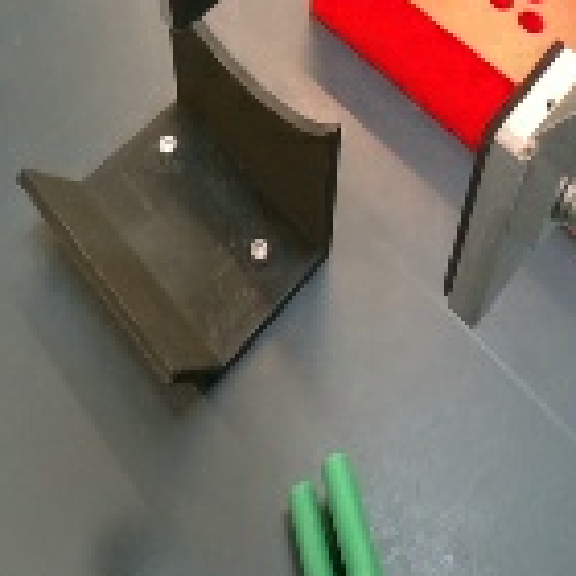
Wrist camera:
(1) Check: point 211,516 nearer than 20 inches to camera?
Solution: yep
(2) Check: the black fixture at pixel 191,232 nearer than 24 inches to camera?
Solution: yep
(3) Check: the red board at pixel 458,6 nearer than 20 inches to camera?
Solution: yep
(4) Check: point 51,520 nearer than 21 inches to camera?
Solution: yep
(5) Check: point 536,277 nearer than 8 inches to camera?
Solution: nope
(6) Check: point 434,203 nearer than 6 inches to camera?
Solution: nope
